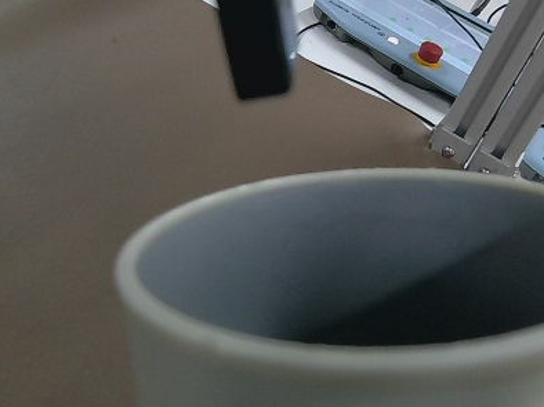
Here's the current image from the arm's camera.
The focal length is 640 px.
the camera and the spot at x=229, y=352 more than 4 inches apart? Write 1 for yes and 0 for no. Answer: 0
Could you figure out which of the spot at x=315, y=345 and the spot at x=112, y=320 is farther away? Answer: The spot at x=112, y=320
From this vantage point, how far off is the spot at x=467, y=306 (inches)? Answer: 5.5 inches
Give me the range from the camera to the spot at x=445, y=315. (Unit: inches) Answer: 5.7 inches
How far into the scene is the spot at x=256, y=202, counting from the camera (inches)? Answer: 5.4 inches
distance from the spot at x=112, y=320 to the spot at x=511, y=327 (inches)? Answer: 9.2 inches
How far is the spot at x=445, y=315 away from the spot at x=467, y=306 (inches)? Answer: 0.2 inches
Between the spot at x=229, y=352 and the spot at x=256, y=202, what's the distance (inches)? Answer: 2.3 inches
